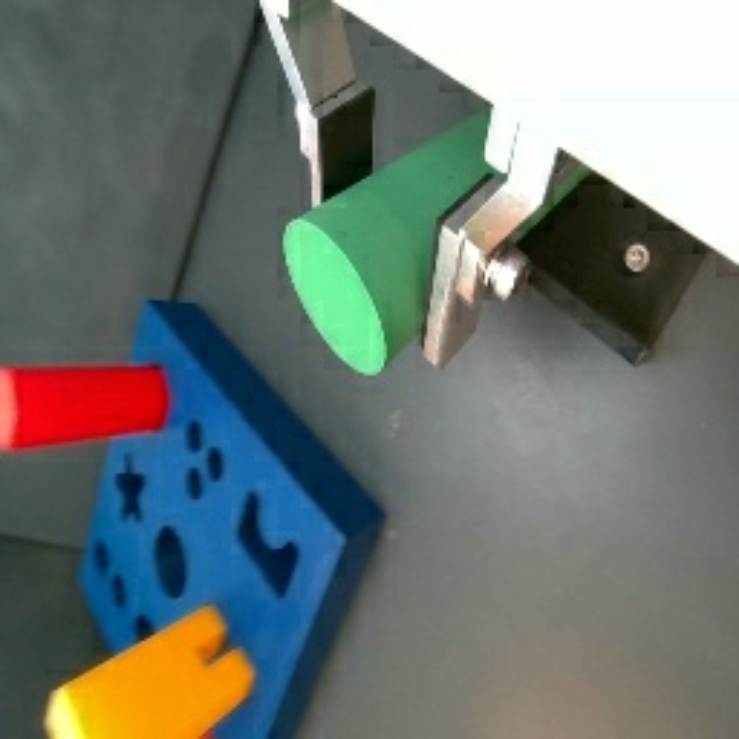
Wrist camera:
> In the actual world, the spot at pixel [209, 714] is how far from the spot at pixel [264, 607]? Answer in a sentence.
The 3D distance between the spot at pixel [209, 714] and the spot at pixel [264, 607] comes to 5.5 centimeters.
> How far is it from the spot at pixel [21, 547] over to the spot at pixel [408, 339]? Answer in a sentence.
A string stretched from the spot at pixel [21, 547] to the spot at pixel [408, 339] would measure 51.8 centimeters.
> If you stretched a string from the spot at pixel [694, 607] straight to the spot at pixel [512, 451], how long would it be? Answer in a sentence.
Measured in 3D, the distance from the spot at pixel [694, 607] to the spot at pixel [512, 451] is 9.8 centimeters.
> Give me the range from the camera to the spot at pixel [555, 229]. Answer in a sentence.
The spot at pixel [555, 229] sits 23.6 centimeters from the camera.
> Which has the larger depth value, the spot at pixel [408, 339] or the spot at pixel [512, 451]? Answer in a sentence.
Between the spot at pixel [408, 339] and the spot at pixel [512, 451], the one lying at greater depth is the spot at pixel [512, 451].
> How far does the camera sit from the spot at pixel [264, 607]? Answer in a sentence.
The camera's distance to the spot at pixel [264, 607] comes out to 29.6 centimeters.
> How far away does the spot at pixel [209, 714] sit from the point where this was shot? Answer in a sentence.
Judging by eye, the spot at pixel [209, 714] is 27.6 centimeters from the camera.
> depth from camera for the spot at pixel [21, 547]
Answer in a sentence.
Relative to the camera, the spot at pixel [21, 547] sits at a depth of 46.9 centimeters.
